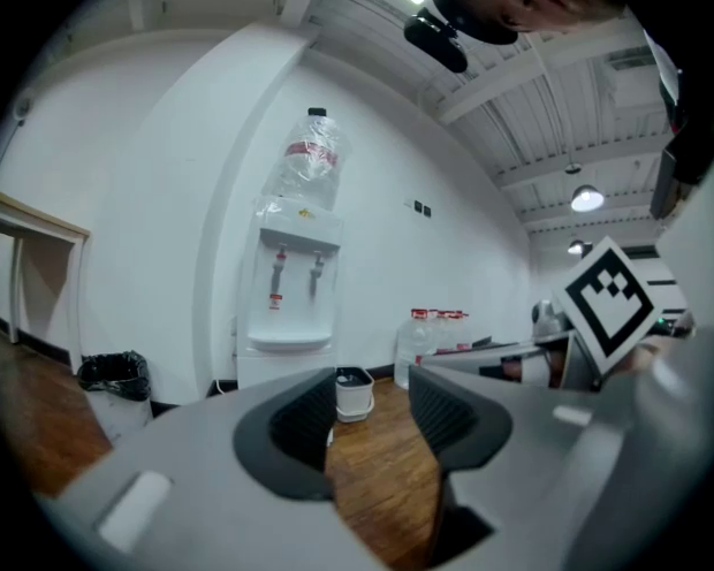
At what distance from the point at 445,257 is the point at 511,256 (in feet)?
8.578

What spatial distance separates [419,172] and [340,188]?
91.3 centimetres

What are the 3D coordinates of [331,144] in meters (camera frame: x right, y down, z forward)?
(-0.099, -0.529, 0.537)

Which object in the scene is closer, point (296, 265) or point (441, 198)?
point (296, 265)

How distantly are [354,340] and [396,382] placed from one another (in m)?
0.402

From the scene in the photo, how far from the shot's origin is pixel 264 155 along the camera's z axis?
751 millimetres

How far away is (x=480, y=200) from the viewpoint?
81.23 inches

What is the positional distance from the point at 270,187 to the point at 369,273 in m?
0.736

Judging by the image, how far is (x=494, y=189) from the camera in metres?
2.497

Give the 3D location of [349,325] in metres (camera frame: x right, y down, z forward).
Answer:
(-0.044, 0.236, 1.011)

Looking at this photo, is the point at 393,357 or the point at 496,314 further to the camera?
the point at 496,314

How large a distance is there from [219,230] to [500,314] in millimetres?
3458

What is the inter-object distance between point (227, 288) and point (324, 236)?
0.561 metres

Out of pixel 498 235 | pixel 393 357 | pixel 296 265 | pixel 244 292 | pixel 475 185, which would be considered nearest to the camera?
pixel 244 292

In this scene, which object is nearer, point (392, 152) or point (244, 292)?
point (244, 292)

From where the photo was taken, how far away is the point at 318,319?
525 millimetres

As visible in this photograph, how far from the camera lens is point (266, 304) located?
1.471 feet

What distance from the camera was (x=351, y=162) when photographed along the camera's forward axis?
3.400 feet

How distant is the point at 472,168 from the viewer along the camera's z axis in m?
2.042

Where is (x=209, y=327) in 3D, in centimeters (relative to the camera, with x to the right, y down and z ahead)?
(-66.0, 19.0, 62.8)

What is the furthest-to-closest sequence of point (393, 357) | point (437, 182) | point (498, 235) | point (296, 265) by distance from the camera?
point (498, 235) > point (437, 182) > point (393, 357) > point (296, 265)

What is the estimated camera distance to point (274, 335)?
17.15 inches

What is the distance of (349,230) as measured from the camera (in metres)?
1.022
